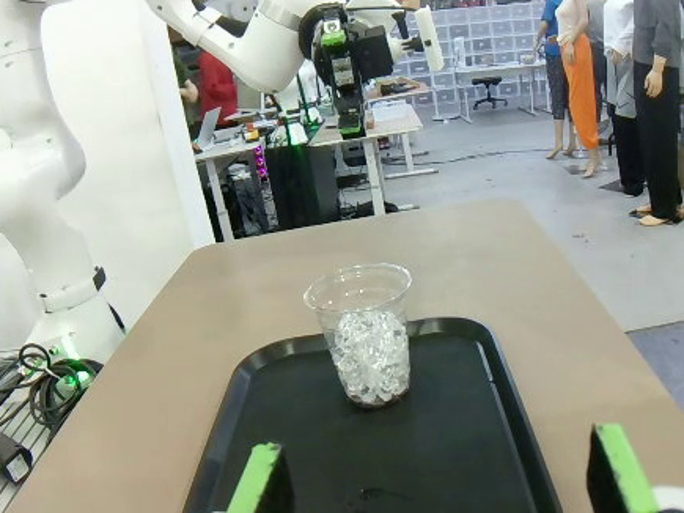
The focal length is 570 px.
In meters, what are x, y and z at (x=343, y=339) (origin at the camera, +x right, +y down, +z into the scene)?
(0.001, 0.063, 0.436)

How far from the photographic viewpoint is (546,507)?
1.046 ft

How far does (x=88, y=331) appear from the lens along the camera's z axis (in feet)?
2.860

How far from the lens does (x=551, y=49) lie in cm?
468.0

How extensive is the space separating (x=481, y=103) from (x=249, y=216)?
3.234 metres

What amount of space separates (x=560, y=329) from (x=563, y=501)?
221 mm

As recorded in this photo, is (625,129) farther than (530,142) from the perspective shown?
No

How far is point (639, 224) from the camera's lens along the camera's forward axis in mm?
3180

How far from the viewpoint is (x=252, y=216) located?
382.9 centimetres

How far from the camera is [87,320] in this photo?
2.860 ft

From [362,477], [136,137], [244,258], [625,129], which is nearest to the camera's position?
[362,477]

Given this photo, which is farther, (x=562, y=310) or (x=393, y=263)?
(x=393, y=263)

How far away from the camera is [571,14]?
415.0cm

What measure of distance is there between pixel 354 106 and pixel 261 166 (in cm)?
313.6

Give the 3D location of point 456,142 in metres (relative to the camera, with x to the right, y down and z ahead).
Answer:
(1.120, -1.129, 5.494)

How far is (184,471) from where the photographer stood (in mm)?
438

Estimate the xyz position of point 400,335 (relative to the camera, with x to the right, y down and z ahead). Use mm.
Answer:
(46, 63, 453)

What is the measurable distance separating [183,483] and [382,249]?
1.573 feet

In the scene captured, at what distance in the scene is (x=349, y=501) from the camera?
371 millimetres

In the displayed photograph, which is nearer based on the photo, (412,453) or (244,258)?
(412,453)

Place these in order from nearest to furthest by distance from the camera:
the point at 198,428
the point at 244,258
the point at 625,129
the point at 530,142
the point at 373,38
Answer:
the point at 198,428 → the point at 373,38 → the point at 244,258 → the point at 625,129 → the point at 530,142

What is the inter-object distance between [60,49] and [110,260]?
0.784 m

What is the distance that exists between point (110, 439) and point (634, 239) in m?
3.140
